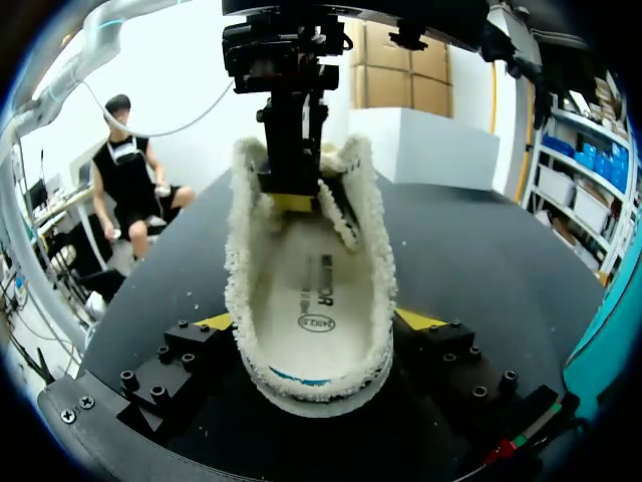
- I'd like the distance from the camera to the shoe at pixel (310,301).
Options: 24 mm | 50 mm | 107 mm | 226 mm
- 107 mm
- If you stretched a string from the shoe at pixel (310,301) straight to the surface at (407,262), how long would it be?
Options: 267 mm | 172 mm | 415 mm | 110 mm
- 110 mm
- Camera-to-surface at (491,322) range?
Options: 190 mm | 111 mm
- 111 mm
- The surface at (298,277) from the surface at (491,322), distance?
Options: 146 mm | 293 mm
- 146 mm
